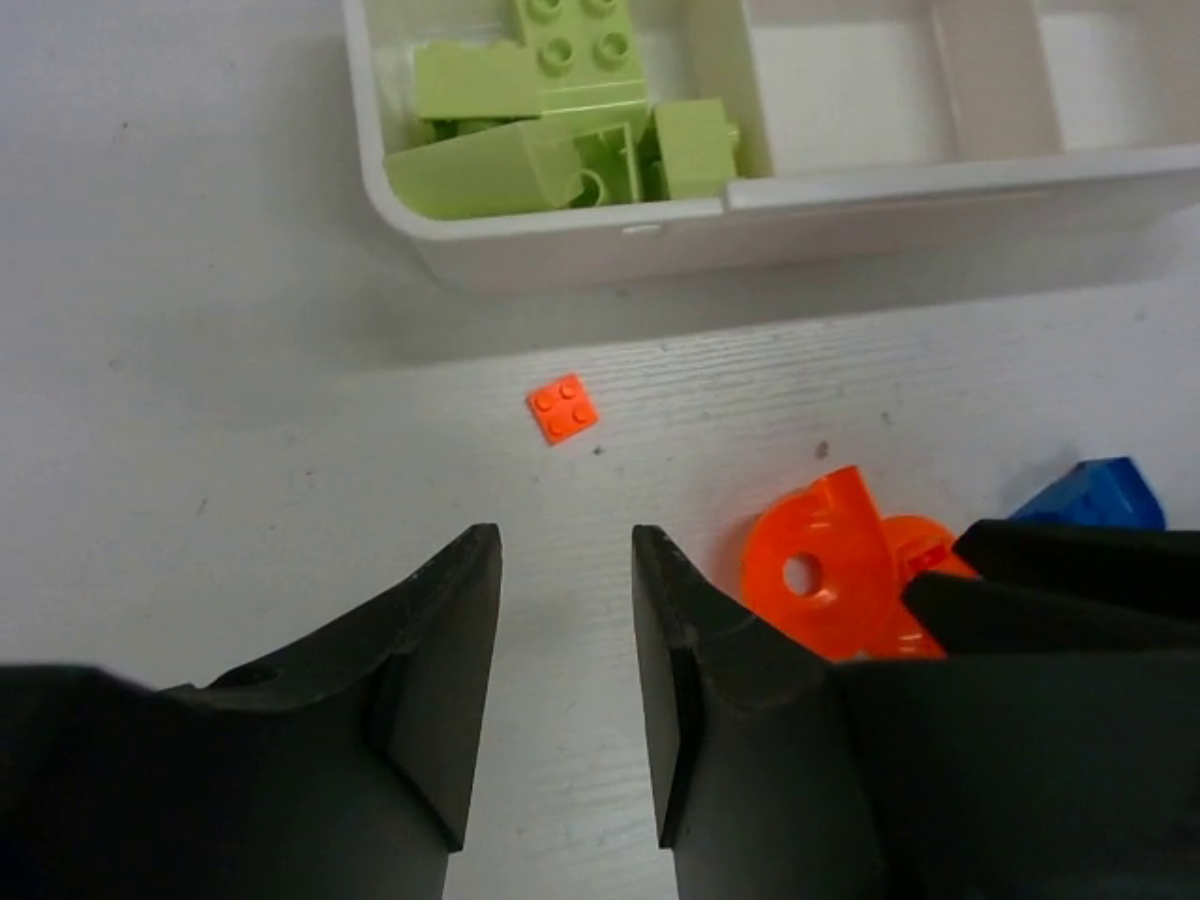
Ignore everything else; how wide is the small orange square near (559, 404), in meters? 0.016 meters
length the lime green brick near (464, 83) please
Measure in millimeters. 31 millimeters
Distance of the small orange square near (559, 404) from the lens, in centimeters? 21.4 centimeters
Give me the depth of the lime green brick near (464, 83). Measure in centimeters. 18.7 centimeters
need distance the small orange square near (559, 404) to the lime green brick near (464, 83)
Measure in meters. 0.088 meters
